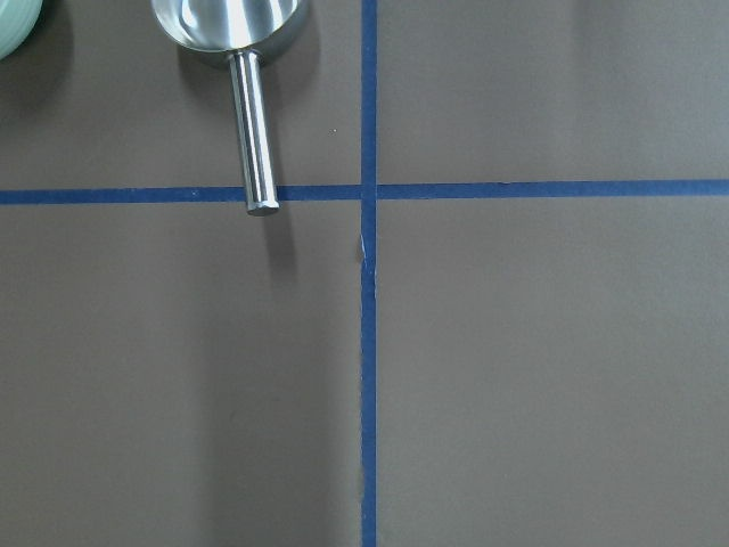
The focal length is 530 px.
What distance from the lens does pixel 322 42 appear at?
1.147 ft

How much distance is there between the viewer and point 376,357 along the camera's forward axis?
349mm

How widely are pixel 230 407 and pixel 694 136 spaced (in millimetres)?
350

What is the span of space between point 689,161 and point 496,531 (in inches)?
10.60

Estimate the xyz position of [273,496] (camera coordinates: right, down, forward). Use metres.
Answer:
(-0.062, 0.151, 0.354)

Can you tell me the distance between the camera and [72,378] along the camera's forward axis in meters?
0.36

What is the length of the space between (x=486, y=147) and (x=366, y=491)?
0.24 metres

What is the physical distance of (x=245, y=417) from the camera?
355 millimetres

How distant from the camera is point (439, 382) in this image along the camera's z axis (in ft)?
1.13

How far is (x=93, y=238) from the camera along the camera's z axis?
0.36 m

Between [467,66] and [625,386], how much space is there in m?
0.23

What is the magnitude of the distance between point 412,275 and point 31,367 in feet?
0.89

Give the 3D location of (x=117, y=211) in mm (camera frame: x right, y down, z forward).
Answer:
(-170, -41, 360)

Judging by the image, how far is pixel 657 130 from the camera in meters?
0.34

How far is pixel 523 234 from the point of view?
342 millimetres

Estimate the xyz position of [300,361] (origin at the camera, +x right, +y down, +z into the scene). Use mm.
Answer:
(-44, 60, 352)

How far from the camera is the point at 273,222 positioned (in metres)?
0.35

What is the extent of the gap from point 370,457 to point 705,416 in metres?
0.22
